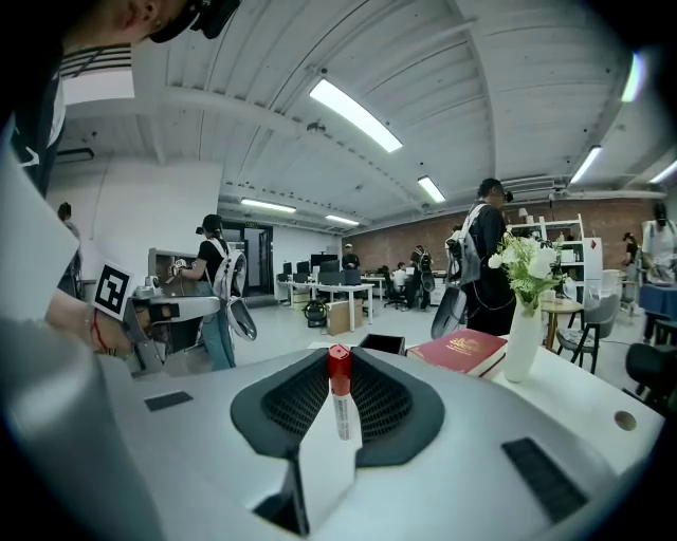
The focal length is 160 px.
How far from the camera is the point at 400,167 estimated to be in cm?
255.9

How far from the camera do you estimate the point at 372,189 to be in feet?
11.236

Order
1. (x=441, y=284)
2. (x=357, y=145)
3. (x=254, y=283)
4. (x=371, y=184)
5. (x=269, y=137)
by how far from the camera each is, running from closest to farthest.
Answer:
(x=269, y=137), (x=357, y=145), (x=371, y=184), (x=441, y=284), (x=254, y=283)

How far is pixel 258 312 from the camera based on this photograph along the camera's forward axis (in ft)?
12.405

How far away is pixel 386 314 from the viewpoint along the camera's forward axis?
338.5 cm

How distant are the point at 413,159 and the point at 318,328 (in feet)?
11.186

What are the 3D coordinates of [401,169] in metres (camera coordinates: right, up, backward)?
(1.173, 1.887, -2.620)

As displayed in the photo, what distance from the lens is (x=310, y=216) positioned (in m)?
4.714

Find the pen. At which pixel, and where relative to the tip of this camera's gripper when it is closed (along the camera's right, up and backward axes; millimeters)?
(340, 393), offset (8, -42, 2)

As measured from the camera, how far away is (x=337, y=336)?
2.390 metres

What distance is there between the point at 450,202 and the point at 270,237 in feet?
17.874

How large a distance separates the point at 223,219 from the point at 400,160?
14.939ft

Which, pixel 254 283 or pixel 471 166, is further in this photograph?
pixel 254 283

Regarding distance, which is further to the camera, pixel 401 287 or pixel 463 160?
pixel 401 287

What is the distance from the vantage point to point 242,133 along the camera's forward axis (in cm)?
155.4

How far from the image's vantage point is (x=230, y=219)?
3.854 m

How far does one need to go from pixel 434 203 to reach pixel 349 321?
13.113 ft

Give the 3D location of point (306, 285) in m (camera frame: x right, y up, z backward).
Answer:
(-0.715, -0.358, -3.406)
